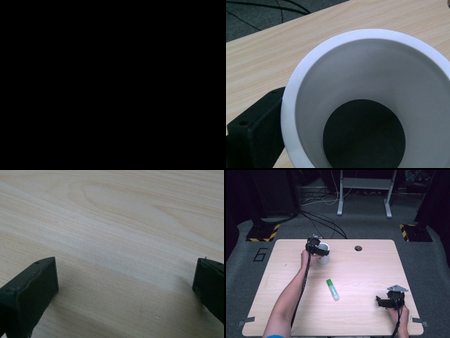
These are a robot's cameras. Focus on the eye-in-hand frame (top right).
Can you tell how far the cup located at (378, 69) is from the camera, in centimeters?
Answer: approx. 11 centimeters
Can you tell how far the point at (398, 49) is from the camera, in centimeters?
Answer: approx. 9 centimeters
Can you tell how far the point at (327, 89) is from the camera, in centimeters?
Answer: approx. 11 centimeters
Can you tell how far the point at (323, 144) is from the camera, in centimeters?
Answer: approx. 13 centimeters
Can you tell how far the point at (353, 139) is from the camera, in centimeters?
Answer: approx. 13 centimeters
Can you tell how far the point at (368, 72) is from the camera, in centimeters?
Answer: approx. 12 centimeters
